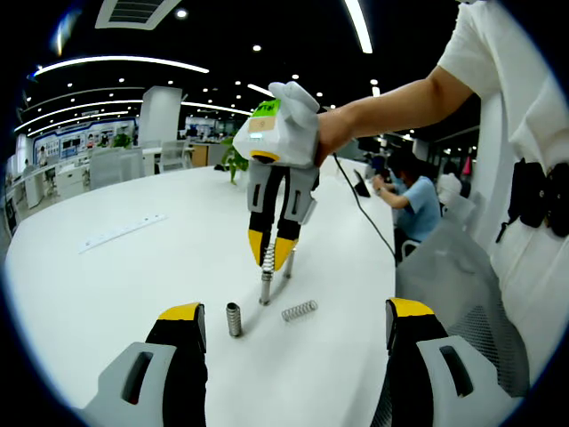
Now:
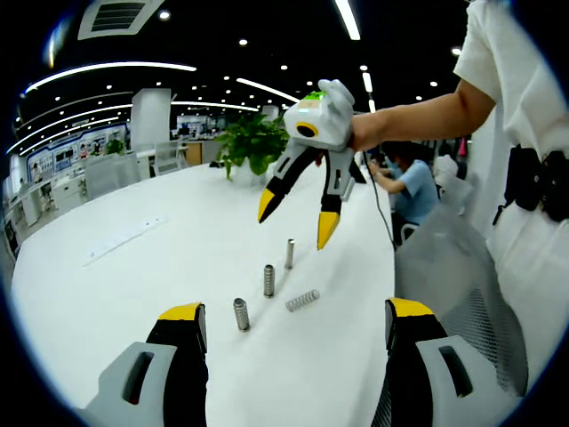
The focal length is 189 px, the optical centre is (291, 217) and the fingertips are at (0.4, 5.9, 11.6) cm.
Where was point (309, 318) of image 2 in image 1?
[306, 328]
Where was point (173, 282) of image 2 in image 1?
[169, 279]
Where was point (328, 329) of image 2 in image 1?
[324, 341]
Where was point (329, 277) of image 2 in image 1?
[328, 287]
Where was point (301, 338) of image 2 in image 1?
[296, 349]
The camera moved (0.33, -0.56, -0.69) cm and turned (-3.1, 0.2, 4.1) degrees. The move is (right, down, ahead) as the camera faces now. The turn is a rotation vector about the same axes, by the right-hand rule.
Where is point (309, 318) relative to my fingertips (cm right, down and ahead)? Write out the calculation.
Same point in image 1: (306, 328)
Lens distortion: too large to triangulate
Depth by eye: about 24.0 cm
Right of the camera: about 2.5 cm
Down from the camera: about 14.3 cm
From the fingertips = (right, down, depth) - fingertips = (2.5, 14.3, 24.0) - (0.4, 5.9, 11.6) = (2.1, 8.4, 12.4) cm
If I closed now, would that point be between the fingertips? no
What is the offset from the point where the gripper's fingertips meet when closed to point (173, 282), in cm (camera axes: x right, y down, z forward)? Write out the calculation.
Same point in image 1: (169, 279)
Lens distortion: too large to triangulate
Depth by eye: about 26.4 cm
Right of the camera: about -20.3 cm
Down from the camera: about 11.2 cm
From the fingertips = (right, down, depth) - fingertips = (-20.3, 11.2, 26.4) - (0.4, 5.9, 11.6) = (-20.7, 5.3, 14.8) cm
If I closed now, would that point be between the fingertips? no
